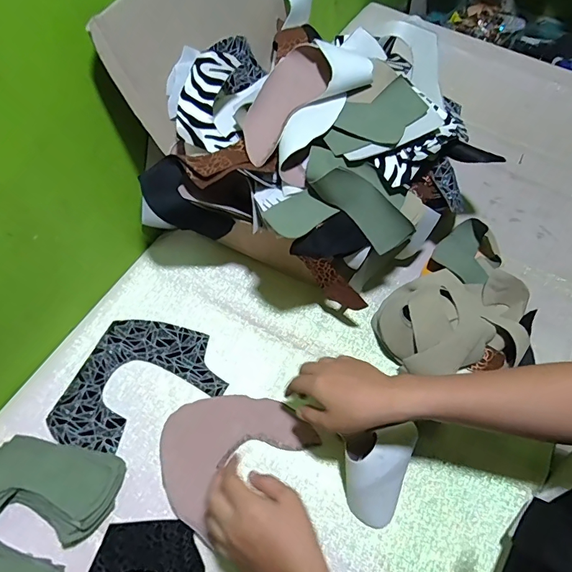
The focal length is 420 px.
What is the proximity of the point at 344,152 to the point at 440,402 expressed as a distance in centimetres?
28.6

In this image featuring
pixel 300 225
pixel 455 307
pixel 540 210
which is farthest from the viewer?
pixel 540 210

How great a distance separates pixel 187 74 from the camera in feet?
1.577

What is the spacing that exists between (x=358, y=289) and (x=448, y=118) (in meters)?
0.250

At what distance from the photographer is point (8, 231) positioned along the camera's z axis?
0.441 meters

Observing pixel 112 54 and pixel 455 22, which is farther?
pixel 455 22

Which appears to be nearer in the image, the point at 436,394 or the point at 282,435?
the point at 436,394

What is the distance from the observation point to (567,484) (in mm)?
453

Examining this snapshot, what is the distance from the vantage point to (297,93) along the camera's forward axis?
0.472 m

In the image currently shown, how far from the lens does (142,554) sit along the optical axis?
18.25 inches

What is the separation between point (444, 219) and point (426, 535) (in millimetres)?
418

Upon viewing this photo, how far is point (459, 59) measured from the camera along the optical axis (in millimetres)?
810

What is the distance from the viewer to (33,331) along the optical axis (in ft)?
1.741

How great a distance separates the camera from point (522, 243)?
0.604 m

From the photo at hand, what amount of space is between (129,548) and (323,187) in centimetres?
43.1

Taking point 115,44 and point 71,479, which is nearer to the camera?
point 115,44

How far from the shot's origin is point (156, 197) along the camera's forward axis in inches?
19.15

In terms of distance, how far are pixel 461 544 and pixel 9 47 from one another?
2.093 ft

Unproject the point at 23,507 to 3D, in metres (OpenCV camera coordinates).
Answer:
(-0.275, 0.235, 0.489)

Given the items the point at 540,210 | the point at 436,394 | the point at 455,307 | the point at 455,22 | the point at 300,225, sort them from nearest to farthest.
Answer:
1. the point at 436,394
2. the point at 300,225
3. the point at 455,307
4. the point at 540,210
5. the point at 455,22

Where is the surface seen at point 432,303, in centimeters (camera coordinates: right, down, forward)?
(18.3, 2.1, 49.9)

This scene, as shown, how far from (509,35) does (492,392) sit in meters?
0.961

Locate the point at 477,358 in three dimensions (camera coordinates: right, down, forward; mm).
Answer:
(249, 93, 516)
